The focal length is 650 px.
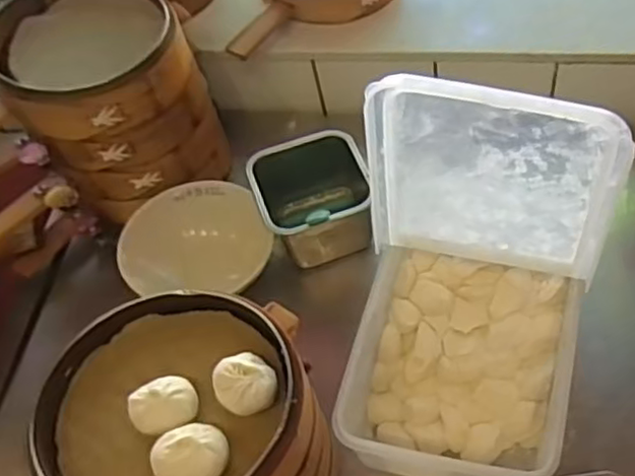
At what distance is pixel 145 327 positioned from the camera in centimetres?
54.0

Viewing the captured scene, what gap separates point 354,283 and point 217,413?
32.5 cm

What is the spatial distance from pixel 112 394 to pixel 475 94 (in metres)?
0.341

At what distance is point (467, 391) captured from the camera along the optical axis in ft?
2.013

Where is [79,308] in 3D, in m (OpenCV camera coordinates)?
(-0.256, 0.083, 0.816)

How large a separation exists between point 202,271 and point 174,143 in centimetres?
14.1

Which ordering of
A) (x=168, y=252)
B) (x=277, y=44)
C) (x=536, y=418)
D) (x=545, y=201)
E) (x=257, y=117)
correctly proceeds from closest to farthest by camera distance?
(x=545, y=201)
(x=536, y=418)
(x=168, y=252)
(x=277, y=44)
(x=257, y=117)

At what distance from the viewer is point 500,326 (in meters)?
0.631

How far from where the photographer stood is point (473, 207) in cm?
57.3

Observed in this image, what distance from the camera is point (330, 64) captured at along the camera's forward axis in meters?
0.863

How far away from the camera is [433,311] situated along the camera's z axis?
65.4 cm

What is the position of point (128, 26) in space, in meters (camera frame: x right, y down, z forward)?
(-0.178, -0.210, 0.740)

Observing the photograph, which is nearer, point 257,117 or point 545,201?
point 545,201

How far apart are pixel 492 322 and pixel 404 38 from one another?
0.400m

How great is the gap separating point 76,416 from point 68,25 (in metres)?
0.431

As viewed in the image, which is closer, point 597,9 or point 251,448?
point 251,448

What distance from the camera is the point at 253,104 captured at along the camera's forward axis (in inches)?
36.66

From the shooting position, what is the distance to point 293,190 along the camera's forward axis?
80.0 centimetres

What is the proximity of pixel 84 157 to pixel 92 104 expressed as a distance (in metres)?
0.080

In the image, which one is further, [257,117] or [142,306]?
[257,117]

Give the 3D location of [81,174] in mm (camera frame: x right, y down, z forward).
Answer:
(-240, -65, 785)

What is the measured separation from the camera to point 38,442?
18.99 inches

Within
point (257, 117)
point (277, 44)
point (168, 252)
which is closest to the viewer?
point (168, 252)
